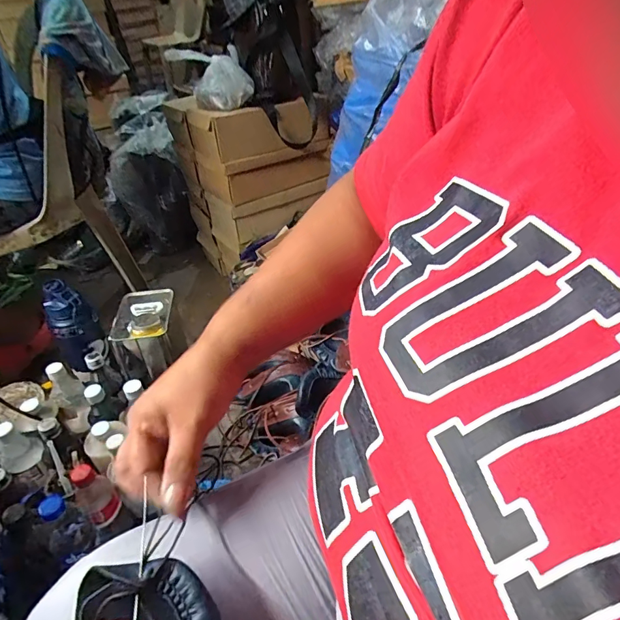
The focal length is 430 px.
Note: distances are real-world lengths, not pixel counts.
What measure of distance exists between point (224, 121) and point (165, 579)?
0.924m

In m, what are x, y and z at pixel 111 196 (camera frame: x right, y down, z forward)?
(-0.652, -0.374, 1.397)

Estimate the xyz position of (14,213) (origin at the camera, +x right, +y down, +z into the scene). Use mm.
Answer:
(-562, -184, 808)

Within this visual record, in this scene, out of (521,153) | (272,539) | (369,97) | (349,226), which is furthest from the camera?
(369,97)

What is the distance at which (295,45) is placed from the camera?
1.077 meters

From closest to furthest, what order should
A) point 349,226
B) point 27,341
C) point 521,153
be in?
point 521,153 < point 349,226 < point 27,341

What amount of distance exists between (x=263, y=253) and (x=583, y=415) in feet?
3.410

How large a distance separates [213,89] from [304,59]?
27.1 centimetres

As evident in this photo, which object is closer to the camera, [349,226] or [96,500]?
[349,226]

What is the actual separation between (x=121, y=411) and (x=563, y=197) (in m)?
0.812

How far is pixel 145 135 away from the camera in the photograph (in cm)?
140.3

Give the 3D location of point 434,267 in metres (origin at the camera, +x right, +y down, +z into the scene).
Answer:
(0.054, -0.019, 0.185)

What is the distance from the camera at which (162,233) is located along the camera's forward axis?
151.2 centimetres

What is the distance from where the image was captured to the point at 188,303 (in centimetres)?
125.6

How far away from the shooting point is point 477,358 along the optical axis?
0.520 feet

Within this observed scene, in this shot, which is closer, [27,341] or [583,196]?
[583,196]

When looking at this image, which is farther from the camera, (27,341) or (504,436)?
(27,341)

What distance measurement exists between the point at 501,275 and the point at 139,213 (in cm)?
148.0

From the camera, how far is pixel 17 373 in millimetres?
1016

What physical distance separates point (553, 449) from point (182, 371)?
25.6 centimetres

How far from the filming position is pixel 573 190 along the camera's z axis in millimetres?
151

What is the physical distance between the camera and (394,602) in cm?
18.4

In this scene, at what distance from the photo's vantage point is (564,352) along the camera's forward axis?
14.4 centimetres
